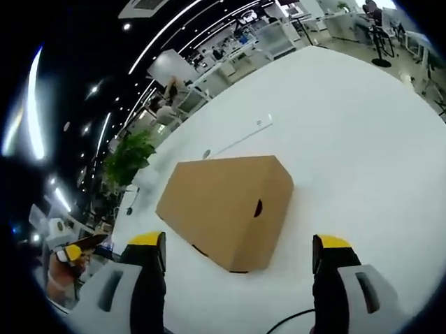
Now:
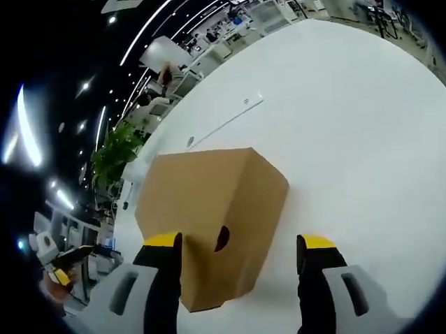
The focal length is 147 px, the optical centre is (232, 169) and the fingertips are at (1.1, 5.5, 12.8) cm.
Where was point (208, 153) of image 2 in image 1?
[233, 160]
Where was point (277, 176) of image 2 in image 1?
[289, 180]
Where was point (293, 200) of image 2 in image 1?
[298, 199]
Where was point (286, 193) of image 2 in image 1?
[293, 192]
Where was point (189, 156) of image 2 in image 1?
[214, 163]
